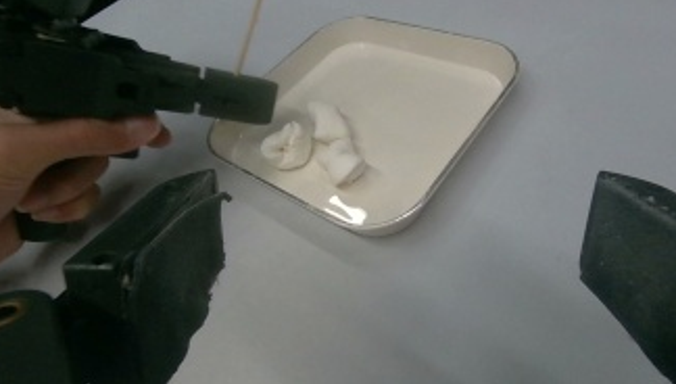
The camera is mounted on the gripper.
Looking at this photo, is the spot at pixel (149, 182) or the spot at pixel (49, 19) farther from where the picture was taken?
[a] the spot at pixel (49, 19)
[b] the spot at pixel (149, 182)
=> b
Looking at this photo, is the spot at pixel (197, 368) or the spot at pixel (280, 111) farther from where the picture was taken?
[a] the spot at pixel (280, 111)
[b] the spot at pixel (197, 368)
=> a
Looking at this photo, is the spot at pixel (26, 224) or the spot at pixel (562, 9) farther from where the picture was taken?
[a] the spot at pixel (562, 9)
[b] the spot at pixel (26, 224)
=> a
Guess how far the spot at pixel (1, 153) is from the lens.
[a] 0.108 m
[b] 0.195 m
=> b
